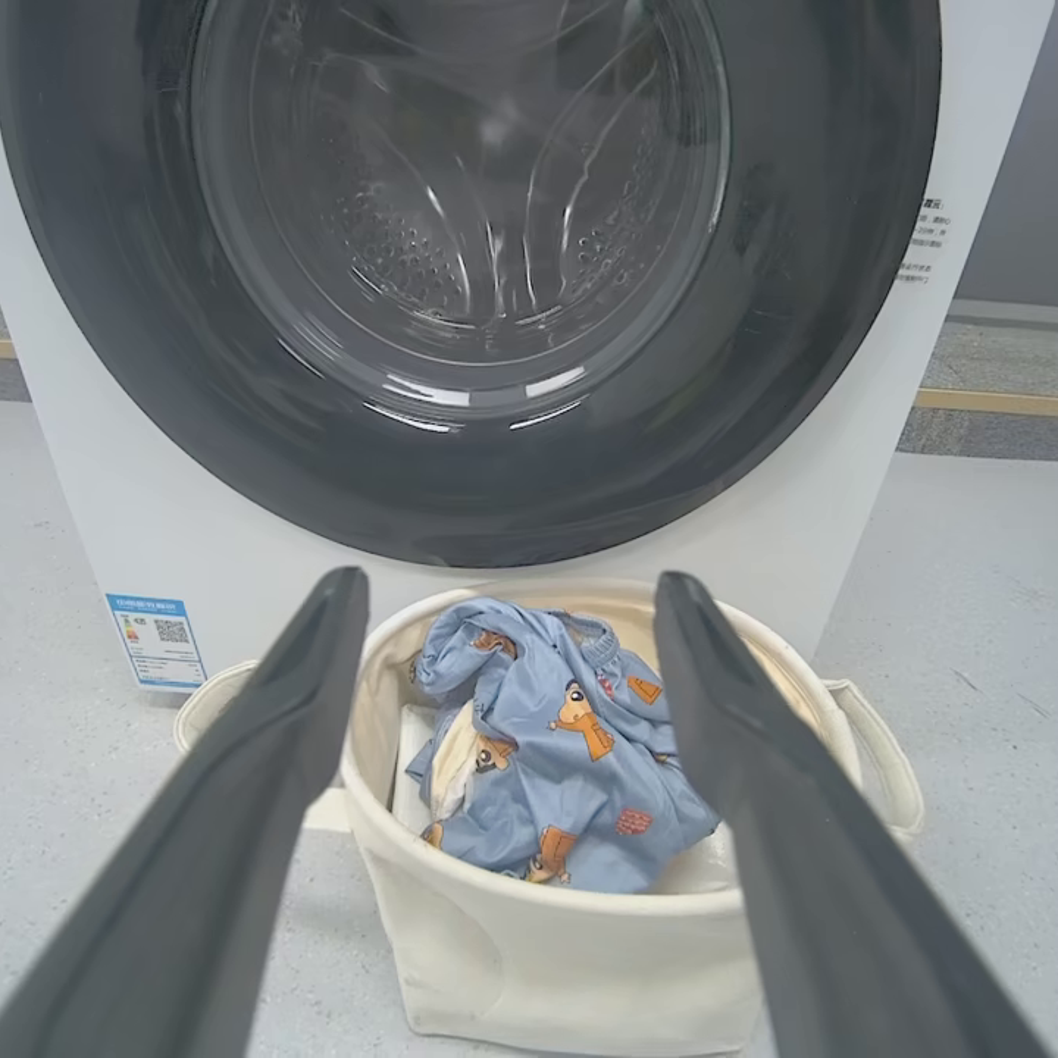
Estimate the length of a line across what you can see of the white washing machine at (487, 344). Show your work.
Real size: about 60.7 cm
Opposite edges: (15, 344), (932, 344)
Size in the image = 932 - 15 = 917 px
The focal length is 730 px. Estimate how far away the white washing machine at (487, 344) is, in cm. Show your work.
Distance from the camera = focal length * real size / size in the image = 730 * 60.7 / 917 = 48.3 cm
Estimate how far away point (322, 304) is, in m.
0.481
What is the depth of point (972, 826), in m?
0.642
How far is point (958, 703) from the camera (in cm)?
76.7
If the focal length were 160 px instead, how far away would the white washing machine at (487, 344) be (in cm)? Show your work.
Distance from the camera = focal length * real size / size in the image = 160 * 60.7 / 917 = 10.6 cm
